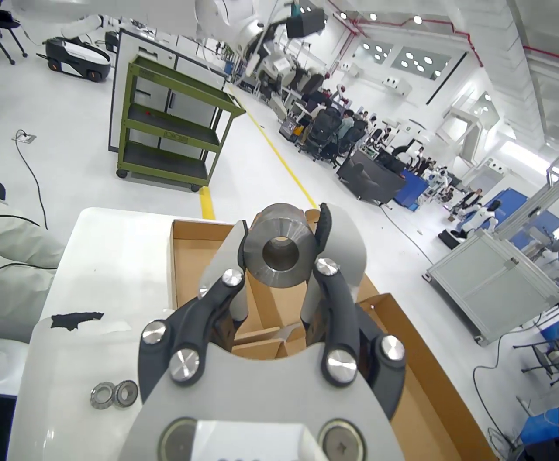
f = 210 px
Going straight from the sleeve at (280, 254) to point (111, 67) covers 3.93 m.
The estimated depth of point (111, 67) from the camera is 2.63 m.
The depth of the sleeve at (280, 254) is 0.12 m.
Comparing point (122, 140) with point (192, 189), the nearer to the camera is point (122, 140).
